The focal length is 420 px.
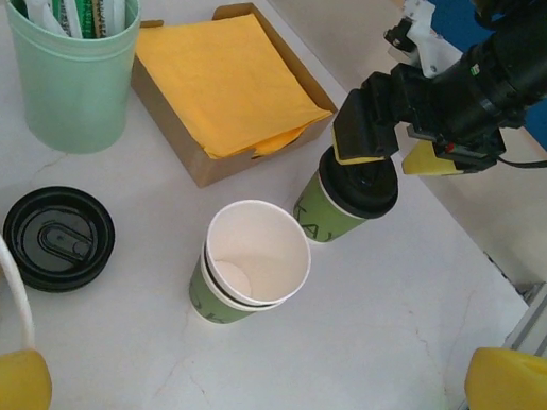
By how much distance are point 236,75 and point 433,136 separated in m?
0.30

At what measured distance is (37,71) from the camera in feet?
1.15

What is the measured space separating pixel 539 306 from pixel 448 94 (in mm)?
449

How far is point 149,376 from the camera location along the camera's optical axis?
0.37 m

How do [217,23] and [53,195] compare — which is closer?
[53,195]

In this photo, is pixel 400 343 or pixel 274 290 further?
pixel 400 343

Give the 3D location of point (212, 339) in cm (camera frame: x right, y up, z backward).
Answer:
(-6.0, -13.3, -40.5)

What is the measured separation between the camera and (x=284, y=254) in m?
0.36

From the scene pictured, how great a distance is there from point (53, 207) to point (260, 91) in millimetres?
294

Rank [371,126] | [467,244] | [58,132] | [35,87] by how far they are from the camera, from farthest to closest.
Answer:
1. [467,244]
2. [58,132]
3. [35,87]
4. [371,126]

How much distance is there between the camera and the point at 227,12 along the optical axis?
0.58m

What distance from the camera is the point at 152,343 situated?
381mm

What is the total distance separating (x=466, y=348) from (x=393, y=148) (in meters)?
0.33

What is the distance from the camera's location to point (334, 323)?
0.47 metres

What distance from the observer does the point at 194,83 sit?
50.2cm

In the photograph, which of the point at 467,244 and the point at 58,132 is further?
the point at 467,244

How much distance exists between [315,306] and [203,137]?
0.23 metres

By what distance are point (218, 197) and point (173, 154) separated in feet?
0.24

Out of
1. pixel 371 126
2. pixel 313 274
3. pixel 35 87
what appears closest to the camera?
pixel 371 126

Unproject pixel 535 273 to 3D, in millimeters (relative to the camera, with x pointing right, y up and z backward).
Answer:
(398, -104, -650)

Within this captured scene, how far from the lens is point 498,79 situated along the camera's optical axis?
0.28 metres

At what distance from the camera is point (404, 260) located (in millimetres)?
552

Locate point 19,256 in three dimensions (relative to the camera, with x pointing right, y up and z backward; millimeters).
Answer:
(-208, -42, -329)
